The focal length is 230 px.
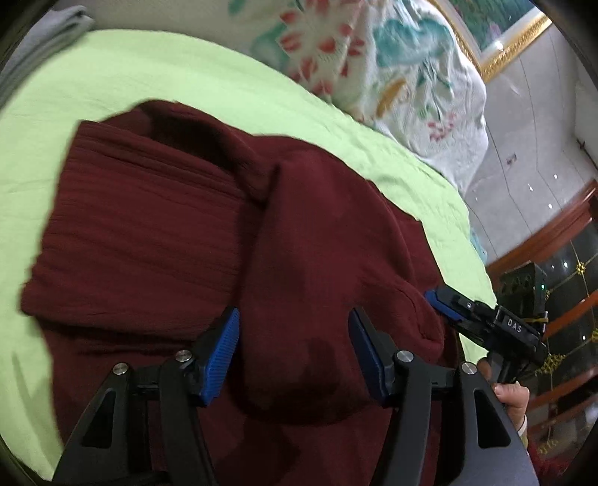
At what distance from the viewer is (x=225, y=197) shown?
175mm

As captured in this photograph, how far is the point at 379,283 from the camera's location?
0.175 meters

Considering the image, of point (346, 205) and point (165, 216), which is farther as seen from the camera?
point (346, 205)

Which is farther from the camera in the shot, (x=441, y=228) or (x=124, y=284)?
(x=441, y=228)

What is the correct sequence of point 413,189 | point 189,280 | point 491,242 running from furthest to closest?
point 491,242 → point 413,189 → point 189,280

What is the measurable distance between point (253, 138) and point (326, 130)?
207 millimetres

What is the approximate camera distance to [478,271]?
585 mm

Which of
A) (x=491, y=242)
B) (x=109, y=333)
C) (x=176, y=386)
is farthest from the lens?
(x=491, y=242)

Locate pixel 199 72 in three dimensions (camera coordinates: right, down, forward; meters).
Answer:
(-0.131, -0.248, 0.231)

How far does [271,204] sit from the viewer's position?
0.173 metres

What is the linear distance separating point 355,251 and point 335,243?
0.064 feet

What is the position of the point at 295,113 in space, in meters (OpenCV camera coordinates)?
(0.003, -0.222, 0.325)

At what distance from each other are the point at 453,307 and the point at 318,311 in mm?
169

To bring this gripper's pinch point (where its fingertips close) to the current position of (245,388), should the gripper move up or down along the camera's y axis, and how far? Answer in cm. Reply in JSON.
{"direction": "down", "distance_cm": 4.3}

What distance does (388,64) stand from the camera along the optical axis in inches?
13.88

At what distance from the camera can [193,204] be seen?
157mm

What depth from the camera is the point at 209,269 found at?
144mm

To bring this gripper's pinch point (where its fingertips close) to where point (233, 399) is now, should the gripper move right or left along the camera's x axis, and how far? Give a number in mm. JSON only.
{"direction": "left", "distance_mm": 36}

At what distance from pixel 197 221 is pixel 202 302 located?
0.058 m

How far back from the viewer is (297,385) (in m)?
0.116

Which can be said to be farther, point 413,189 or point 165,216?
point 413,189

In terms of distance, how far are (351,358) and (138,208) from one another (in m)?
0.173

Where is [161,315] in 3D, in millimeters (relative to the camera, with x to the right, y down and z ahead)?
(-76, 36, 113)

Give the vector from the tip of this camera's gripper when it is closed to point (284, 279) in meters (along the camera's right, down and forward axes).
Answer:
(-0.005, -0.017, 0.015)

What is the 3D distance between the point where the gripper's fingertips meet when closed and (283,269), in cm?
3.0

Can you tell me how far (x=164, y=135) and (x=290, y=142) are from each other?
0.131 metres

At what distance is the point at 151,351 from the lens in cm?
10.2
